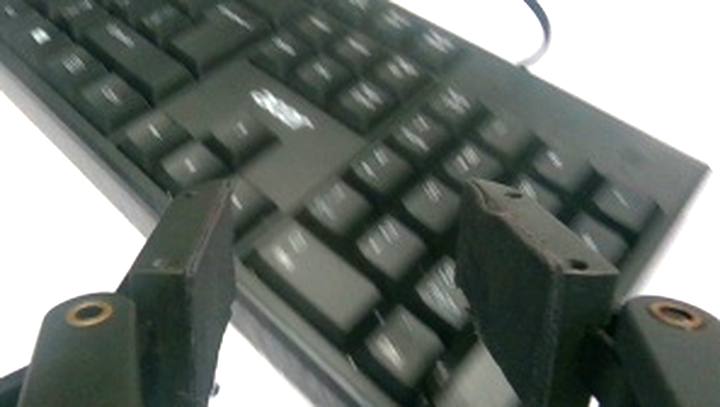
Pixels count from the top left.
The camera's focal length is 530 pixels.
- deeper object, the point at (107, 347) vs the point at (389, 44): the point at (389, 44)
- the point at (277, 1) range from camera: 202 mm
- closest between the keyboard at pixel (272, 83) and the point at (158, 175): the point at (158, 175)
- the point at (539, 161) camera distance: 166 mm
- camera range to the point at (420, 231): 147 mm
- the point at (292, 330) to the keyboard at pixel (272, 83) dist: 90 mm
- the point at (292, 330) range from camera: 129 mm
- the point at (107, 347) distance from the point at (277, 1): 173 mm
